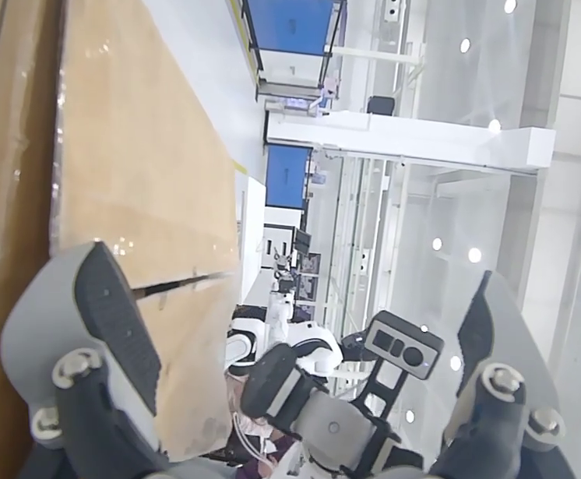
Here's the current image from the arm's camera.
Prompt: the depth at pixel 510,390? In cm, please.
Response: Roughly 7.7 centimeters

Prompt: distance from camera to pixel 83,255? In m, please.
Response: Roughly 0.094 meters

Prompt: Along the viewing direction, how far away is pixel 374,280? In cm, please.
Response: Roughly 681.7 centimeters

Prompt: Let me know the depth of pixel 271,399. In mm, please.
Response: Roughly 273 millimeters

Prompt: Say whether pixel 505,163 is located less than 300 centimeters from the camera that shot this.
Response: No

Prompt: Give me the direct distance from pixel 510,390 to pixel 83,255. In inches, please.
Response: Roughly 4.1 inches

